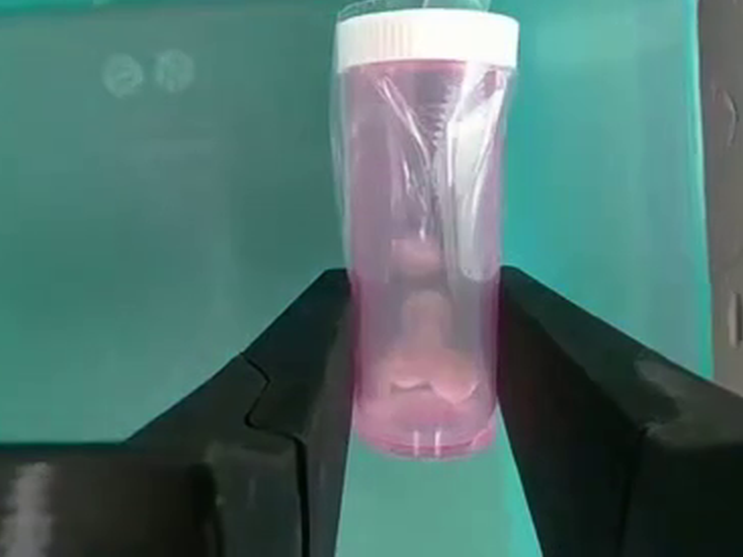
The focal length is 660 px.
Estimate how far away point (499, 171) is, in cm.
9.7
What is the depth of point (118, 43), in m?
0.122
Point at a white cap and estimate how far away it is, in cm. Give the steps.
Position in the image: (418, 33)
Edge pixels: (336, 41), (516, 37)
Size in pixels = sqrt((516 - 336)^2 + (41 - 37)^2) = 180 px
Physical size: about 2.6 cm
Depth = focal length * physical size / size in pixels = 660 * 2.6 / 180 = 9.5 cm
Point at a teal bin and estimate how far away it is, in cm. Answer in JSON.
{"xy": [35, 5], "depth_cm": 12.0}
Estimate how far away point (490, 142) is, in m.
0.095
